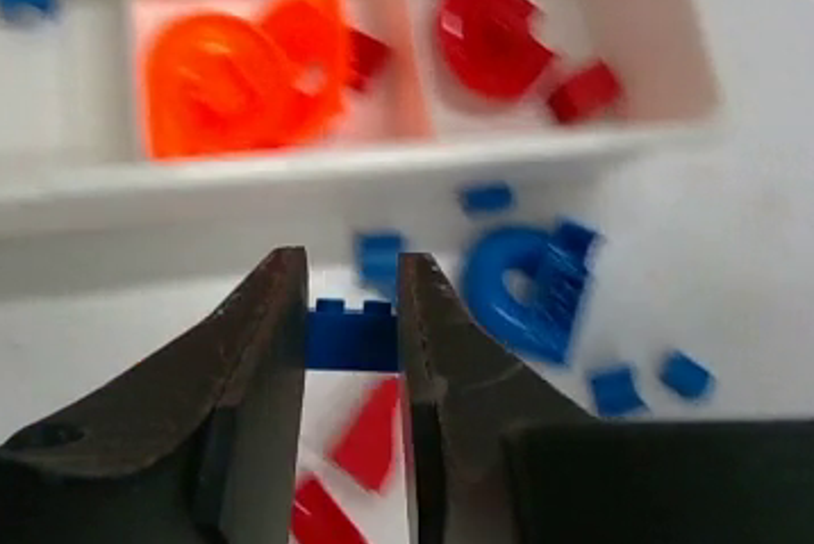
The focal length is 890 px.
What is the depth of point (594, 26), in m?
0.34
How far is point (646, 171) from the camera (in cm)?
32.8
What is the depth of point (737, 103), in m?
0.35
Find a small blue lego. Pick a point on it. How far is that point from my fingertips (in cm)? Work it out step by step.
Where the fingertips would meet: at (366, 271), depth: about 14.9 cm
Small blue lego: at (351, 340), depth: about 14.6 cm
Ahead = object depth - fingertip depth = 14.6 - 14.9 = -0.3 cm
Right of the fingertips: about -0.2 cm
Down from the fingertips: about 1.1 cm
Distance = sqrt(ahead^2 + right^2 + down^2) = sqrt((-0.3)^2 + (-0.2)^2 + 1.1^2) = 1.2 cm
